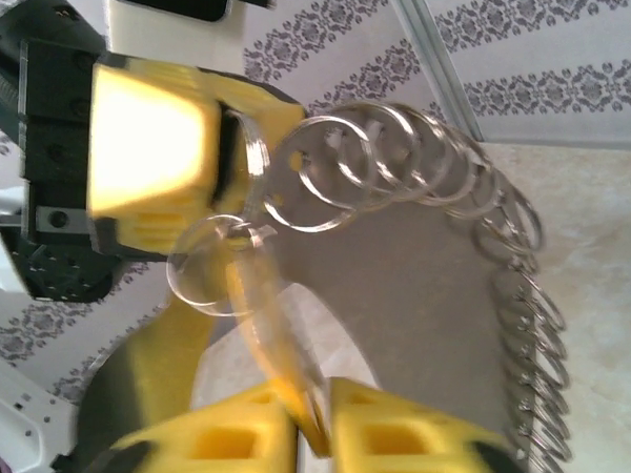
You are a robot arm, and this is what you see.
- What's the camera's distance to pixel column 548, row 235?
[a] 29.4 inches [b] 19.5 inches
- b
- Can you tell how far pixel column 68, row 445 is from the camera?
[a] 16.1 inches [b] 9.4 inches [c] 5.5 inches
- a
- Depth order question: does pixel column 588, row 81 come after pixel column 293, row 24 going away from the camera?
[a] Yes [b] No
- b
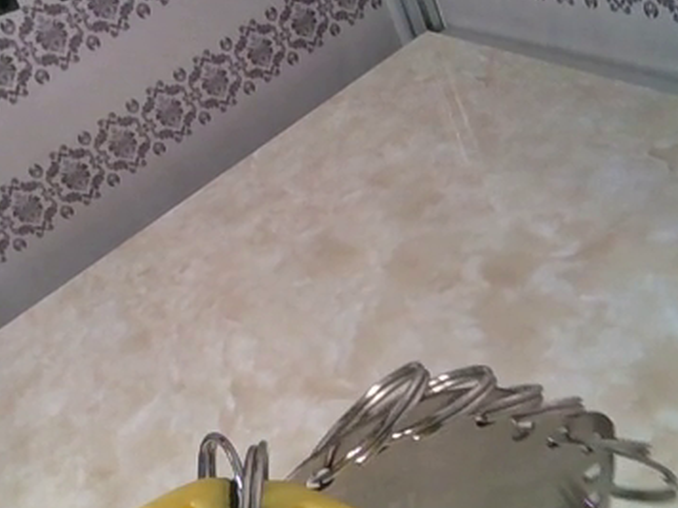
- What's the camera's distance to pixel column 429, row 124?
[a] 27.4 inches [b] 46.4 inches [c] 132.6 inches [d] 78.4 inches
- a
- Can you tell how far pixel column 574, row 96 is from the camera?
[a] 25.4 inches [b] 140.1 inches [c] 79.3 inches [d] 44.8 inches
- a
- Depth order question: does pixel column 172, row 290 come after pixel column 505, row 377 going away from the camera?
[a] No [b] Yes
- b
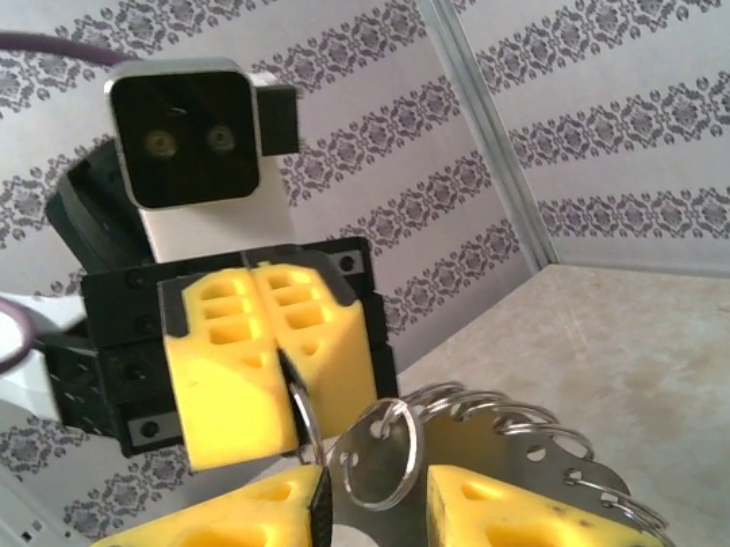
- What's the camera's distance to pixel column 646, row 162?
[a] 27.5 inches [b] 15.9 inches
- a
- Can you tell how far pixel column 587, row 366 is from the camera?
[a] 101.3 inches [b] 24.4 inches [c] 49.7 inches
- b
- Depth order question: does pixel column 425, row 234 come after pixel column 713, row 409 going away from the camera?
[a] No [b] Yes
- b
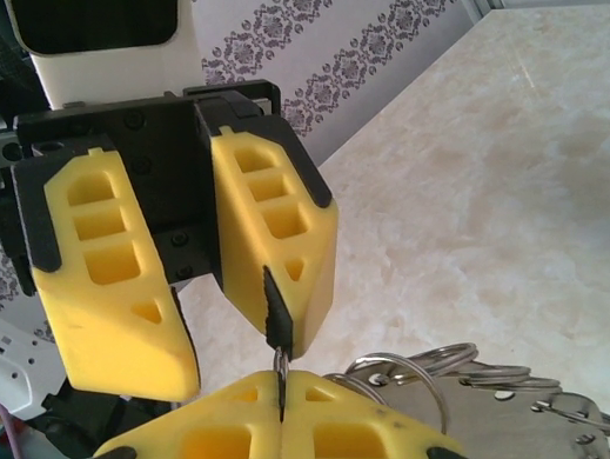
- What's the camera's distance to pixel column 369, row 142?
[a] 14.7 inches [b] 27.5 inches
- b
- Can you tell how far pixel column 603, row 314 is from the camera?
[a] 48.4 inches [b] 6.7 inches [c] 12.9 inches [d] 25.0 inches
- c
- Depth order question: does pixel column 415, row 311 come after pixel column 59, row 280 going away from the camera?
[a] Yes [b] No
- a
